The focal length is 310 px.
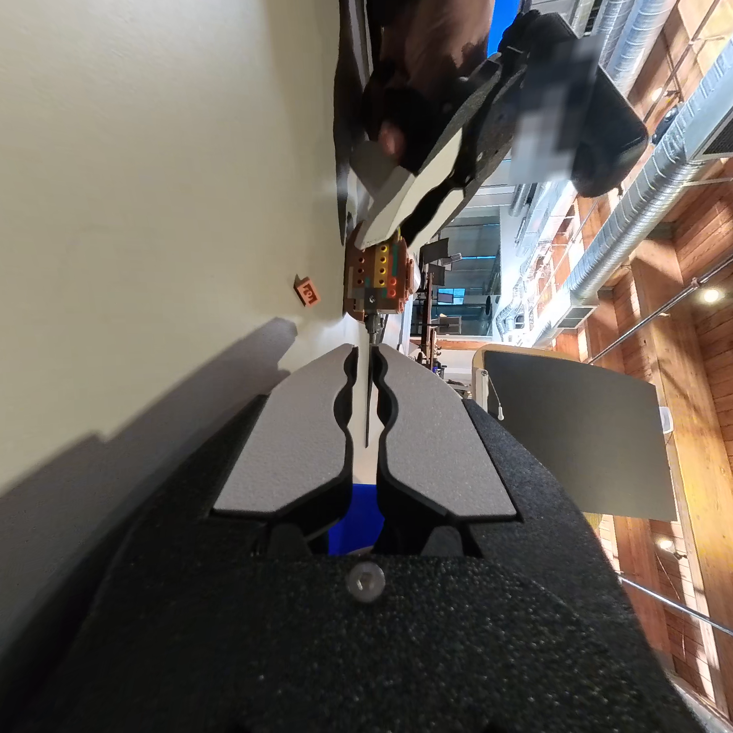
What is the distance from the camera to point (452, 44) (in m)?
0.193

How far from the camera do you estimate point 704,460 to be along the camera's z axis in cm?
276.3

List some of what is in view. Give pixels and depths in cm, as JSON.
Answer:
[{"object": "model", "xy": [376, 277], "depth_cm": 22.3}]

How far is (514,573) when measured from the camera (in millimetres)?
52

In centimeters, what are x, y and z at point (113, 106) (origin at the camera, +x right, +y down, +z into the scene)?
(-5.4, -5.6, 6.6)

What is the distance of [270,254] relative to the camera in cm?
12.8

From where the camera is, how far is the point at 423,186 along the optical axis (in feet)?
0.663

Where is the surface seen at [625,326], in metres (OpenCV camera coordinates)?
(3.574, -0.555, 4.237)

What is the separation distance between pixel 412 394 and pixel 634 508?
735 millimetres

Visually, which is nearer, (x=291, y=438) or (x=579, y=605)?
(x=579, y=605)

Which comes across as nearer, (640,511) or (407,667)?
(407,667)

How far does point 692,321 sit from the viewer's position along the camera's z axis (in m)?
3.173

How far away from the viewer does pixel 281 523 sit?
0.063 metres

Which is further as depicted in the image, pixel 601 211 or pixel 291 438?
pixel 601 211

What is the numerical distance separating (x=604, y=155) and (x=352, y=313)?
0.580ft

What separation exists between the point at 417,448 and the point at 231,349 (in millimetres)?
71

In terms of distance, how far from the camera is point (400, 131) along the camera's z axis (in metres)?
0.194
